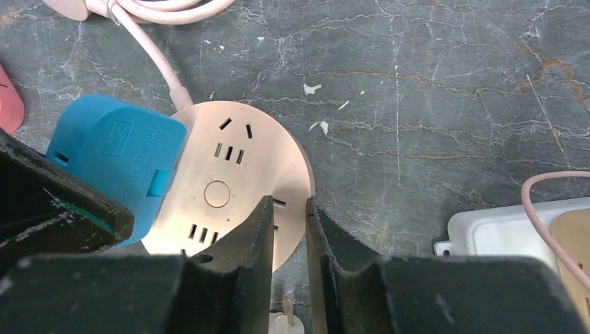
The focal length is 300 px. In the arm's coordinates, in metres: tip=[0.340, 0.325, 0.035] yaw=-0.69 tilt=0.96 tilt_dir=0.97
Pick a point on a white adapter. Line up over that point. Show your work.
White adapter: pixel (500, 229)
Spot straight below the gripper: (291, 201)
Offset right in the picture: about 0.098 m
Offset up in the picture: about -0.013 m
Picture right, in the arm's axes = (cos(yaw), sin(yaw)) = (cos(-0.69), sin(-0.69)) = (0.771, -0.637)
Picture up, in the arm's axes = (-sin(yaw), cos(yaw)) = (0.637, 0.771)
Move = offset right * picture right + offset up * picture up = 0.098 * (0.771, -0.637) + (-0.013) * (0.637, 0.771) = (0.067, -0.072) m
Goal = tip + move = (0.340, 0.325) + (0.067, -0.072) = (0.407, 0.253) m
Length of the move = sqrt(0.067^2 + (-0.072)^2) = 0.098 m
Lined up before the move (within 0.02 m)? 0.098 >= 0.02, so no
